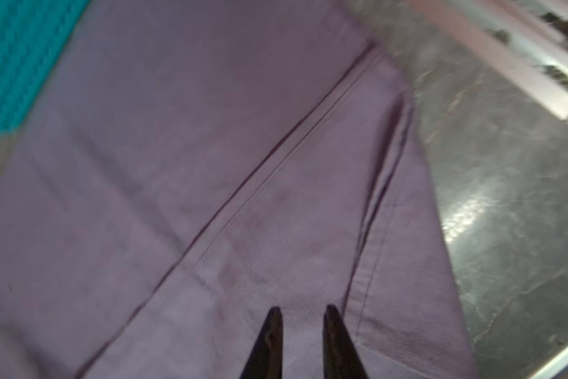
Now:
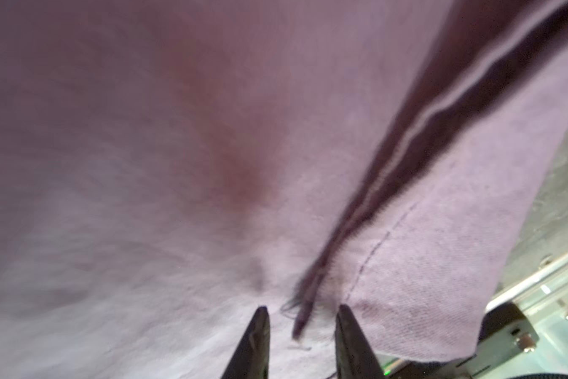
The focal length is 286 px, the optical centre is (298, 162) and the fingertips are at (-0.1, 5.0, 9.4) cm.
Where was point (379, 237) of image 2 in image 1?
[367, 277]
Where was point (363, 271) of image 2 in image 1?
[367, 297]
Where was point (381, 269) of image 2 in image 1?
[378, 299]
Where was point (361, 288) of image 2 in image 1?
[369, 309]
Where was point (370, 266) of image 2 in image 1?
[370, 295]
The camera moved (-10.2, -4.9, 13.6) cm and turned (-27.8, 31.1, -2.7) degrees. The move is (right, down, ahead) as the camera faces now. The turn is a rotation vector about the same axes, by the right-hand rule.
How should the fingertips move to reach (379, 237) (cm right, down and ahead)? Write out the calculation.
Same point in image 1: (367, 277)
Lens distortion: small
With the camera's turn undone = (367, 277) rotated by (27.8, -31.1, 2.7) degrees = (203, 129)
Parallax in x = 203 − 379 = -176 px
Pixels from centre = 203 − 298 = -95 px
Depth = (focal length × move right − pixels from centre × move ahead) ÷ parallax = (286 × (-10.2) − (-95) × 13.6) ÷ (-176) = (-2917.2 − (-1292)) ÷ (-176) = -1625.2 ÷ (-176) = 9.2 cm
Right of the camera = (x − centre x) × depth ÷ focal length = (379 − 298) × 9.2 ÷ 286 = 2.6 cm
Down from the camera = (y − centre y) × depth ÷ focal length = (237 − 162) × 9.2 ÷ 286 = 2.4 cm
From the fingertips = (right, down, depth) − fingertips = (2.6, 2.4, 9.2) − (-0.1, 5.0, 9.4) = (2.7, -2.6, -0.2) cm
Between the fingers? no
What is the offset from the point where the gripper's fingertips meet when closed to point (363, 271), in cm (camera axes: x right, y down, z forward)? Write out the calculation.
Same point in image 1: (367, 297)
Lens distortion: small
With the camera's turn undone = (367, 297) rotated by (27.8, -31.1, 2.7) degrees = (203, 147)
Parallax in x = 203 − 363 = -160 px
Pixels from centre = 203 − 298 = -95 px
Depth = (focal length × move right − pixels from centre × move ahead) ÷ parallax = (286 × (-10.2) − (-95) × 13.6) ÷ (-160) = (-2917.2 − (-1292)) ÷ (-160) = -1625.2 ÷ (-160) = 10.2 cm
Right of the camera ≈ 2.3 cm
Down from the camera ≈ 3.6 cm
From the fingertips = (right, down, depth) − fingertips = (2.3, 3.6, 10.2) − (-0.1, 5.0, 9.4) = (2.4, -1.4, 0.8) cm
Between the fingers? maybe
